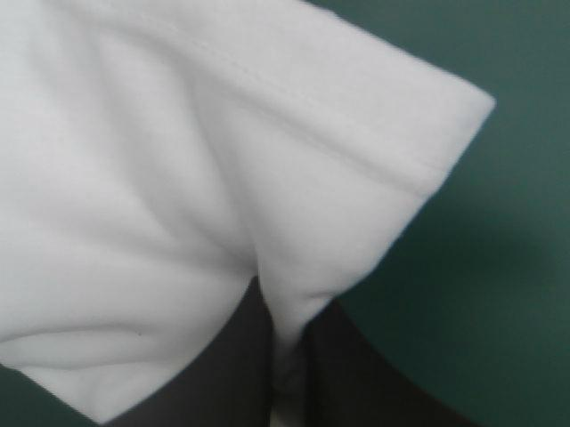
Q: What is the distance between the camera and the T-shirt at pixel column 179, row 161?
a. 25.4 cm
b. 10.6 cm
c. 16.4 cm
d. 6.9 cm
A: b
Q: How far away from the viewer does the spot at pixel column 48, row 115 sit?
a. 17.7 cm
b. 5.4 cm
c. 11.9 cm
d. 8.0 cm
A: c
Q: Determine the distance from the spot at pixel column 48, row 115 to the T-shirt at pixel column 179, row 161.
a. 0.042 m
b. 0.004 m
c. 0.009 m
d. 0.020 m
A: a
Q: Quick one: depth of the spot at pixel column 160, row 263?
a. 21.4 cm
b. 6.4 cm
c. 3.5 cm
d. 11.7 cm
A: d
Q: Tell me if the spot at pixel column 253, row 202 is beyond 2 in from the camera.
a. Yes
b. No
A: a
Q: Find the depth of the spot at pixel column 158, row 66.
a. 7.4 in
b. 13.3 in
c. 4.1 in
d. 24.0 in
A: c
